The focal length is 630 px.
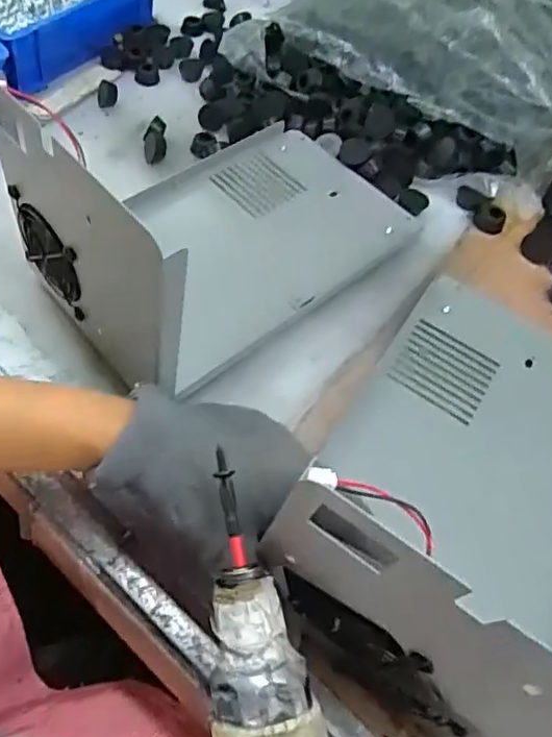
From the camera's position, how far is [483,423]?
0.43 meters

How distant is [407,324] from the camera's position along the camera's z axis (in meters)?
0.46

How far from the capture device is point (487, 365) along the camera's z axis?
0.46 meters

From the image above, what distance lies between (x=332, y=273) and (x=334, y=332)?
0.159 ft

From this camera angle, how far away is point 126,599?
0.35 meters

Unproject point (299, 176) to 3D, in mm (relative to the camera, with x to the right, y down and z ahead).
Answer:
(18, -163, 526)

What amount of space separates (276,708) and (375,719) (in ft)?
0.43

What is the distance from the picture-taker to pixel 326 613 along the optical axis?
296 millimetres

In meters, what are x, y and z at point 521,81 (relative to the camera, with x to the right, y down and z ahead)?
(0.205, -0.247, 0.555)

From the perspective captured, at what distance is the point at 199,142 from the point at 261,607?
0.42m

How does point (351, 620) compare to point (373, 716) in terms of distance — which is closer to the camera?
point (351, 620)

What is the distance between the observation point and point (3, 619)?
1.537 ft

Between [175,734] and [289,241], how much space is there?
347 mm

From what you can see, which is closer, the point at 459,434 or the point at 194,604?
the point at 194,604

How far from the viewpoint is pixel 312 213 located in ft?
1.67

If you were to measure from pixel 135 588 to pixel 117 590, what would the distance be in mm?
12

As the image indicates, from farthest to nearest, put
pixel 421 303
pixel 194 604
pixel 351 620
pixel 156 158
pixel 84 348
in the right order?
pixel 156 158 → pixel 421 303 → pixel 84 348 → pixel 194 604 → pixel 351 620

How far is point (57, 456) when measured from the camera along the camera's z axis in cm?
29.1

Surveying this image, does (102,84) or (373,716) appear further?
(102,84)

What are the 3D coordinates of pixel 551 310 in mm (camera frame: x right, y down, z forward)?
(205, -48, 515)

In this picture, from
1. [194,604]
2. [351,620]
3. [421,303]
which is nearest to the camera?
[351,620]

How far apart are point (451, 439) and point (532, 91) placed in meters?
0.33

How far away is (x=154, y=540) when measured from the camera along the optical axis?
359 mm
